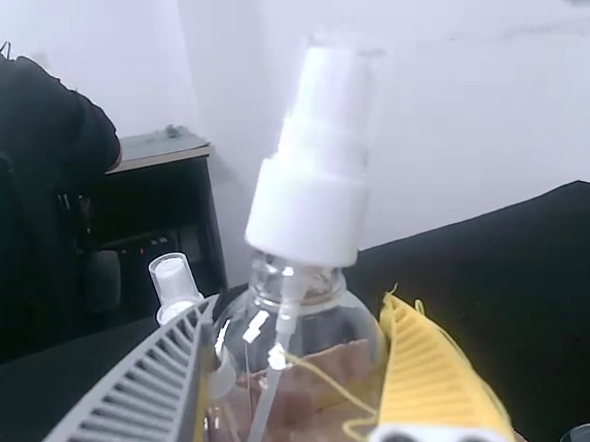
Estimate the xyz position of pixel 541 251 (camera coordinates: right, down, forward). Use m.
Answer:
(0.295, 0.036, 0.567)

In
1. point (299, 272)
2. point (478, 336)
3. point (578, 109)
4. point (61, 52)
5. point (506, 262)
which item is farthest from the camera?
point (61, 52)

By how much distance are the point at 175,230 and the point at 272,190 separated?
1513mm

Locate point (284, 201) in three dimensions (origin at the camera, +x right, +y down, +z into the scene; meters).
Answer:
(-0.002, -0.004, 0.096)

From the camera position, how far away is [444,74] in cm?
86.8

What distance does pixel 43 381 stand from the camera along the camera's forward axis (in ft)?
1.410

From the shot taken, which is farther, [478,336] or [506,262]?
[506,262]

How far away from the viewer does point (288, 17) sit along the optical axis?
1177mm

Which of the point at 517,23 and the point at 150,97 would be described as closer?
the point at 517,23

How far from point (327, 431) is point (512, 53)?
2.641 feet

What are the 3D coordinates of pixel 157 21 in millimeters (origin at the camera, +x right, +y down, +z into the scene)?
(-471, -685, 1606)

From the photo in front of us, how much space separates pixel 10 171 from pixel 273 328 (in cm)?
61.6

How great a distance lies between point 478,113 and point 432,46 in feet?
0.504

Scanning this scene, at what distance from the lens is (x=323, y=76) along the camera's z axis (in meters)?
0.094

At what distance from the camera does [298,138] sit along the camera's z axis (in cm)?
9.6

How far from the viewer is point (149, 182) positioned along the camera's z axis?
1500mm

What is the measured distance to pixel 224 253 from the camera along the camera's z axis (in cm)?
165.4

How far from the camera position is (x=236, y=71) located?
56.43 inches

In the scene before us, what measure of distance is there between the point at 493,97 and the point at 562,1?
0.171m

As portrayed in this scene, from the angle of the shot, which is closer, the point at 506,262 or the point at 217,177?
the point at 506,262

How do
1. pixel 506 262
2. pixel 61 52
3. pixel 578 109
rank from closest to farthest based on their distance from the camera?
pixel 506 262
pixel 578 109
pixel 61 52

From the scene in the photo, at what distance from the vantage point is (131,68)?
1.611 m

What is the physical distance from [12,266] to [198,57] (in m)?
1.136
